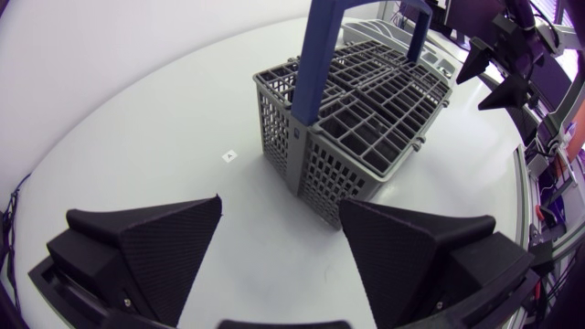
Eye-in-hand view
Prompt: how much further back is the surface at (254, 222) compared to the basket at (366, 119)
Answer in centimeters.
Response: 6.7

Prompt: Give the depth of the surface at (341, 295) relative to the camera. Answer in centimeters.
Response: 16.7

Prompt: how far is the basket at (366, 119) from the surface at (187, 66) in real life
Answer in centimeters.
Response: 45.3

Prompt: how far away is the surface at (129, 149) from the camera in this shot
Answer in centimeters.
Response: 27.6

